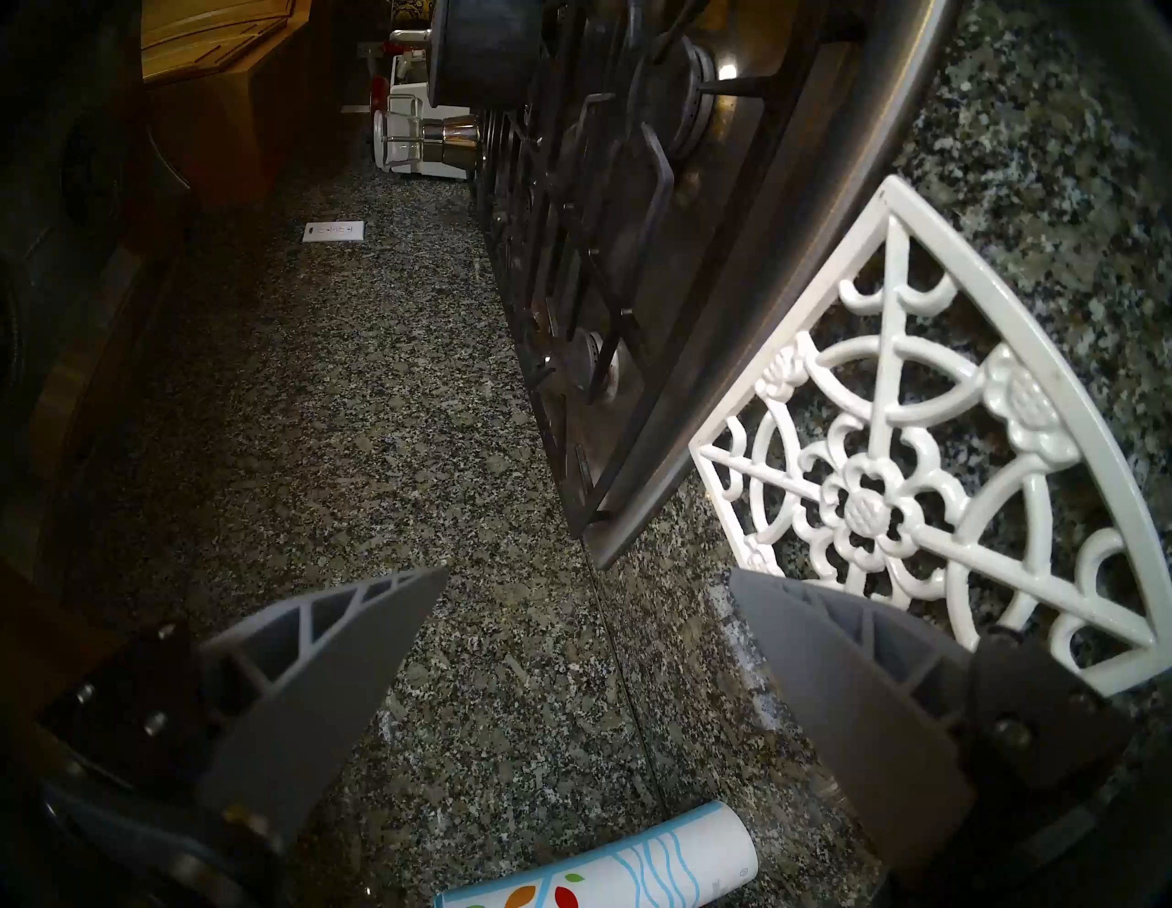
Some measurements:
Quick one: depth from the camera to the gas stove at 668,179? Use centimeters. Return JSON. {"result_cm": 23.9}
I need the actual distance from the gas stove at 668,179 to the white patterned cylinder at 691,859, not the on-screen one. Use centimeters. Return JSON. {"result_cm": 42.5}
